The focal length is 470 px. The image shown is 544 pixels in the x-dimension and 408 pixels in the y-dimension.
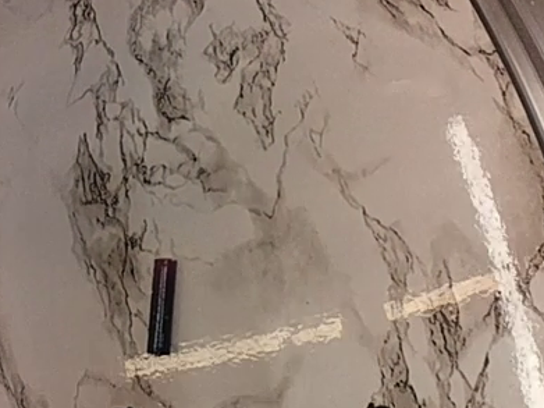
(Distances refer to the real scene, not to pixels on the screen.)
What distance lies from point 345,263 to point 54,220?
14.7 cm

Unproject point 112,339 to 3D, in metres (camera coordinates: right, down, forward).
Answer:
(-0.075, 0.064, 0.207)

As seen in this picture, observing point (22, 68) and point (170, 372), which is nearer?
point (170, 372)

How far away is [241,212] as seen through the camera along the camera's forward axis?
207 millimetres

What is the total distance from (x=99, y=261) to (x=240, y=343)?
0.261 feet

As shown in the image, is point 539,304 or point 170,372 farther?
point 170,372

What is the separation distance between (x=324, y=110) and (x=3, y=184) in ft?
0.597

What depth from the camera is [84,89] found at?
23.9 cm

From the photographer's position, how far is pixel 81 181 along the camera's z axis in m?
0.227

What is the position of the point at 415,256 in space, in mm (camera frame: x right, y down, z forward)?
(60, 22, 189)

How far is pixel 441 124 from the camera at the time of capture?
0.198m

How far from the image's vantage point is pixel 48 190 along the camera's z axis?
230mm

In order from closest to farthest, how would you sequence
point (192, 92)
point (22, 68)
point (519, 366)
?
point (519, 366)
point (192, 92)
point (22, 68)

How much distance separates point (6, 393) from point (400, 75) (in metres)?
0.259

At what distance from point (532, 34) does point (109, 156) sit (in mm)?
221

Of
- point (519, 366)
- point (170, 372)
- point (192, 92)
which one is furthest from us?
point (192, 92)

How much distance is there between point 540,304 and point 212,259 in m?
0.145

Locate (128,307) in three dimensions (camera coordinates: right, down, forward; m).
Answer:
(-0.066, 0.048, 0.209)

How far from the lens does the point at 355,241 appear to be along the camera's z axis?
0.641ft

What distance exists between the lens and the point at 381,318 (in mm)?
187

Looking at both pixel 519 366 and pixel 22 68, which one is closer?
pixel 519 366

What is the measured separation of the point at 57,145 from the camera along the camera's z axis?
0.235 metres

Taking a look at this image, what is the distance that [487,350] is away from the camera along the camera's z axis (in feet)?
0.574
